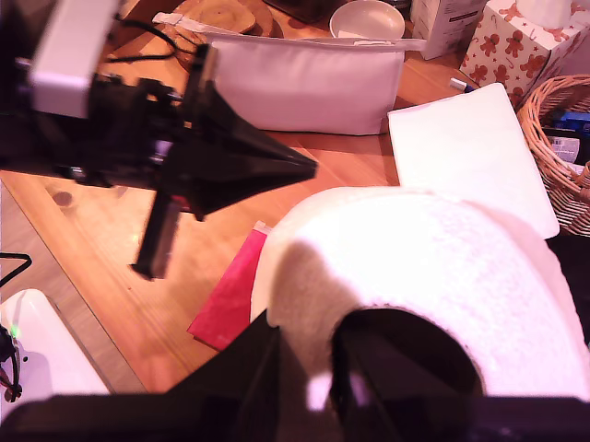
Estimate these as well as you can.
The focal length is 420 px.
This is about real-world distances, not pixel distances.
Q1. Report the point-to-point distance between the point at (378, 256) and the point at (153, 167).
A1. Approximately 19.1 centimeters.

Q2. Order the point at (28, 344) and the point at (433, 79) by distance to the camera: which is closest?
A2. The point at (28, 344).

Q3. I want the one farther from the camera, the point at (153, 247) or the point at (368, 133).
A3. The point at (368, 133).

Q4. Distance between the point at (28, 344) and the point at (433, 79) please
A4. Approximately 69.2 centimeters.

